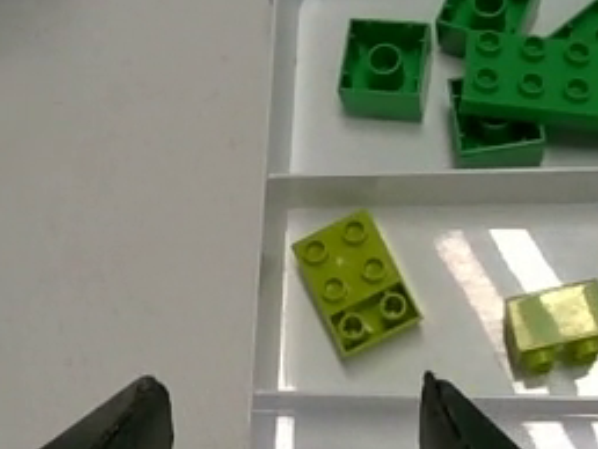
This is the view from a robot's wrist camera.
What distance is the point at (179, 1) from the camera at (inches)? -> 16.3 in.
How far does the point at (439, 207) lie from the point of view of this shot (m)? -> 0.351 m.
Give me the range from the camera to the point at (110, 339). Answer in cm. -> 36.4 cm.
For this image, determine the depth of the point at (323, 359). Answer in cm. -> 34.0 cm.
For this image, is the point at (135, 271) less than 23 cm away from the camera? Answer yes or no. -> No.
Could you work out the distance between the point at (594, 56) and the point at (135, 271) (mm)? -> 195 mm.
